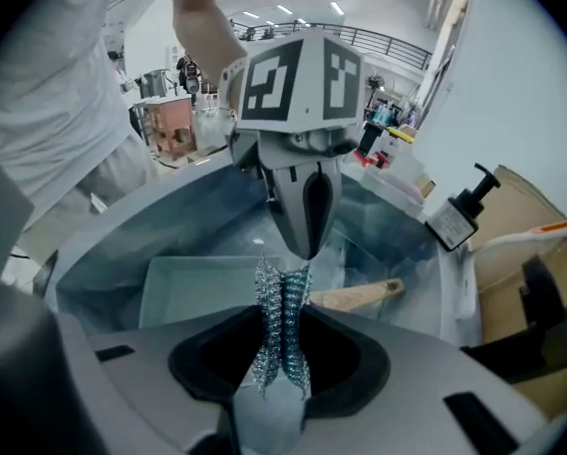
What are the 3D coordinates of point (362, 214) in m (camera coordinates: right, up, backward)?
(0.156, 0.028, -0.278)

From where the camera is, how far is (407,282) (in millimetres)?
208

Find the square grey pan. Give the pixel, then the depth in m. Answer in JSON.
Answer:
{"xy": [197, 292], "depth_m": 0.195}

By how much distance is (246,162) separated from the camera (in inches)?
5.20

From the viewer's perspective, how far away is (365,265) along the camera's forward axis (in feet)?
0.965

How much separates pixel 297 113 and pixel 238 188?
0.698ft

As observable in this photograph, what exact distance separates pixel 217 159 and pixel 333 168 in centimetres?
17.7

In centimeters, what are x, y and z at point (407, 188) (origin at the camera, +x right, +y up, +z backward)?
(21.5, 7.1, -21.5)

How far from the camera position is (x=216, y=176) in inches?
8.14

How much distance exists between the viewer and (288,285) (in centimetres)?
9.9

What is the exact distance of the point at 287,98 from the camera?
0.230ft

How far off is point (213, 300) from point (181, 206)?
14.2cm

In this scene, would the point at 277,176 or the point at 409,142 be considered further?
the point at 409,142

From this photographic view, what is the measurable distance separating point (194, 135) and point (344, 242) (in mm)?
2295

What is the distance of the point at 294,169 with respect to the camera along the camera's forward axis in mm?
124

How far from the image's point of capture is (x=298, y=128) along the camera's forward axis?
0.076 meters

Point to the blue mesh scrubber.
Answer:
(282, 307)

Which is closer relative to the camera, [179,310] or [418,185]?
[179,310]

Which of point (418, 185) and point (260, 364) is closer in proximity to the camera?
point (260, 364)
